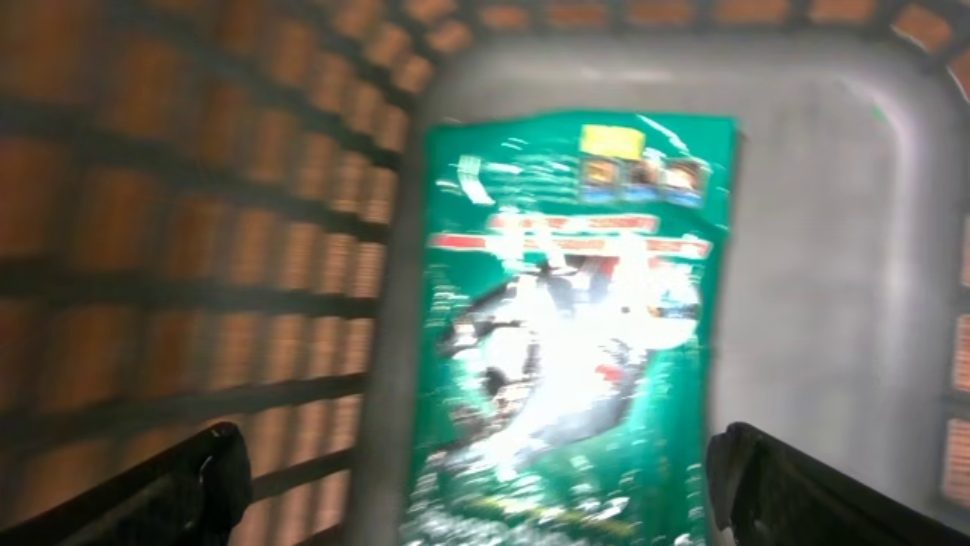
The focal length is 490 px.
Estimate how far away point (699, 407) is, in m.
0.21
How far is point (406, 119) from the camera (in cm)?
25.0
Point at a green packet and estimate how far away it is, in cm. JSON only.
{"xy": [578, 222], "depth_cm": 22.7}
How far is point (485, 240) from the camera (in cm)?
23.8
